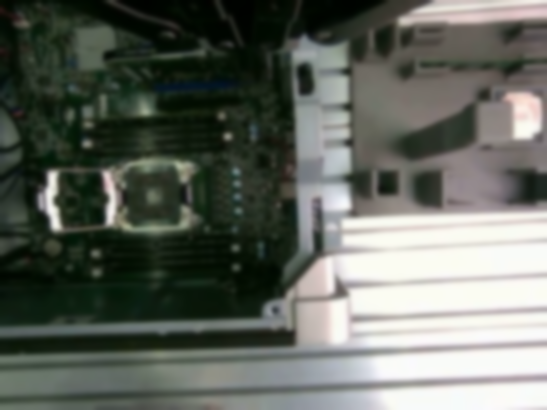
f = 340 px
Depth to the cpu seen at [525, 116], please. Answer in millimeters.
That's 355 mm.
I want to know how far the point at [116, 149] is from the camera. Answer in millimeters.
Close to 366 mm.
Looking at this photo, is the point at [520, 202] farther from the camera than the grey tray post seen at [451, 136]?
yes
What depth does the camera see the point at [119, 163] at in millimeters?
369 mm, roughly.
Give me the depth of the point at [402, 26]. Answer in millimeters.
It's about 371 mm away.
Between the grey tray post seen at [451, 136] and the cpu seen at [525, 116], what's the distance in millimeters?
About 145 mm.
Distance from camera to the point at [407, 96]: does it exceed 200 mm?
yes
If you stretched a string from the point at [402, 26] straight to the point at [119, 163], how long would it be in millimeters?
It's about 347 mm.
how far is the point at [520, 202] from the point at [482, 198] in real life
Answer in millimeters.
Around 36 mm, point to point.
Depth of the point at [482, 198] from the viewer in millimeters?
About 374 mm.
